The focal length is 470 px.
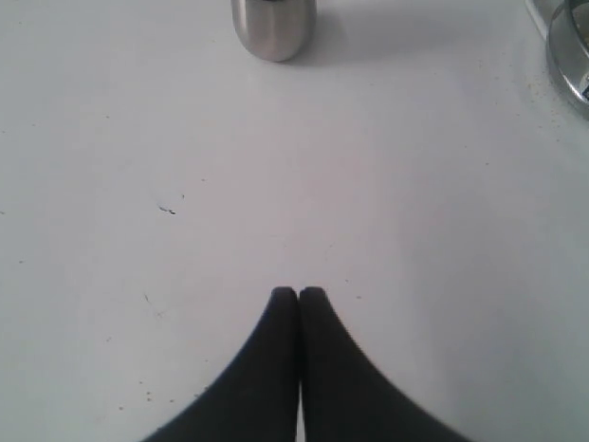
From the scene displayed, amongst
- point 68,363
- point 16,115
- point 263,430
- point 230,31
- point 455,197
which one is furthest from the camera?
point 230,31

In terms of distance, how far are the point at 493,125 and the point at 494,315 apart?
0.533 feet

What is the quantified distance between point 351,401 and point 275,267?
274 millimetres

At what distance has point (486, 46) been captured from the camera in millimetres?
431

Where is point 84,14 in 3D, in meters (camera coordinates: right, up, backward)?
(-0.207, 0.204, -0.455)

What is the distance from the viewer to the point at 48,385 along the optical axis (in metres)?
0.312

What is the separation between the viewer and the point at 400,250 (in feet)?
1.139

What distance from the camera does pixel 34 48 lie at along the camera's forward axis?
0.437 m

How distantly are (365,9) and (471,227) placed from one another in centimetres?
24.3

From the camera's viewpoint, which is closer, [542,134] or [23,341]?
[23,341]

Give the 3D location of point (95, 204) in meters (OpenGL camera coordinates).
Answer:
(-0.156, 0.013, -0.367)

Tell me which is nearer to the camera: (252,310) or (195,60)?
(252,310)

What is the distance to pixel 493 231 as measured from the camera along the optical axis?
1.157ft

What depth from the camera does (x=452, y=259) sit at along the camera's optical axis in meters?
0.344

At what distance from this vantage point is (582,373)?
1.018 feet

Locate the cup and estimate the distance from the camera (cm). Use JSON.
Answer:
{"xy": [274, 22], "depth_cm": 37.5}

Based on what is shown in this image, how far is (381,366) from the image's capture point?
1.030 feet

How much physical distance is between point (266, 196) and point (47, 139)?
194 millimetres
